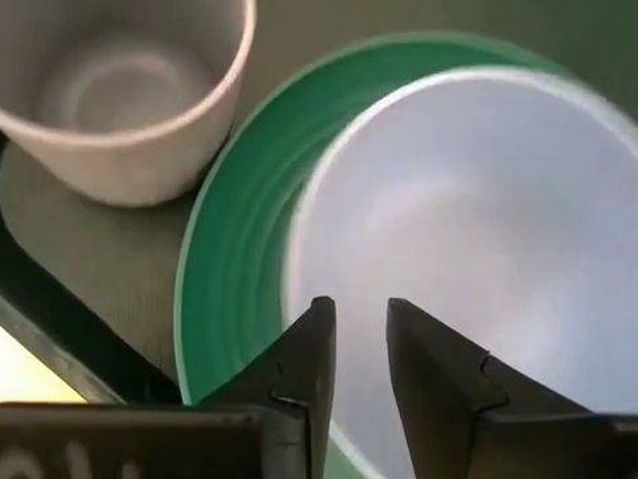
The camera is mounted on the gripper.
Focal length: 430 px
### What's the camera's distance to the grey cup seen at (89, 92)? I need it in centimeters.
20.0

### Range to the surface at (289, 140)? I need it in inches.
7.8

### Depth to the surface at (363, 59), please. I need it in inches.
8.1

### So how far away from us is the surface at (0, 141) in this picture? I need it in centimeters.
18.7

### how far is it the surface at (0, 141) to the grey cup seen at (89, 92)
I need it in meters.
0.044

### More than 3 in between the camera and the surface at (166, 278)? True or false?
true

